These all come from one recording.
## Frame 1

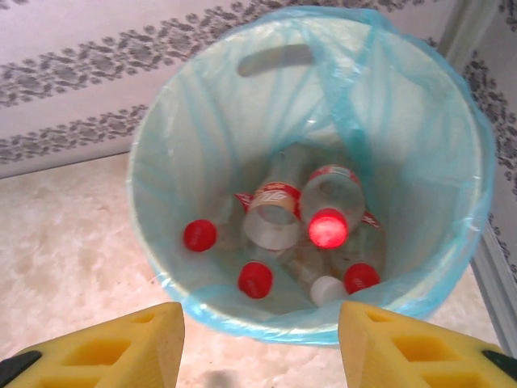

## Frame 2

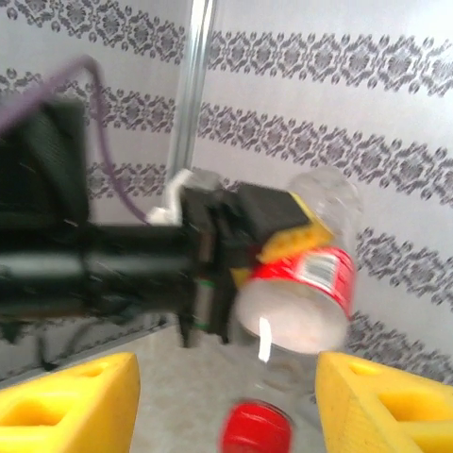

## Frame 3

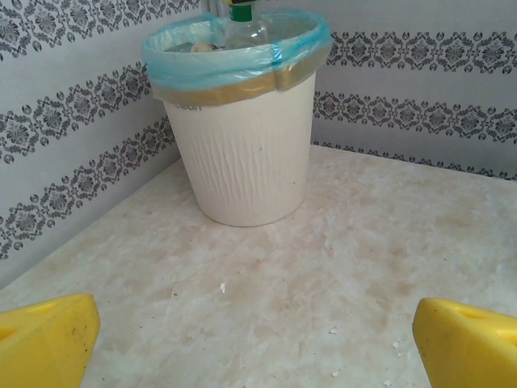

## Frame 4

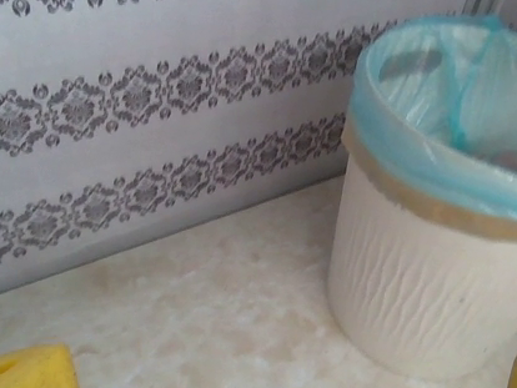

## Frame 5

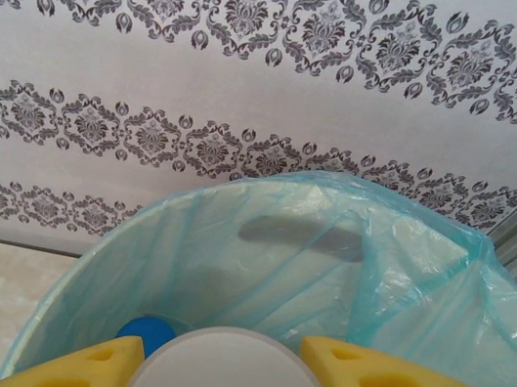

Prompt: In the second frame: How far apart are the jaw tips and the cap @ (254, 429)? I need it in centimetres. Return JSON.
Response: {"result_cm": 7.5}

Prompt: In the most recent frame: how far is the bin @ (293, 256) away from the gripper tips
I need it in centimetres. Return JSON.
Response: {"result_cm": 18.1}

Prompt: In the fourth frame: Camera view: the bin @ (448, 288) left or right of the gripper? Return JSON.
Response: {"result": "right"}

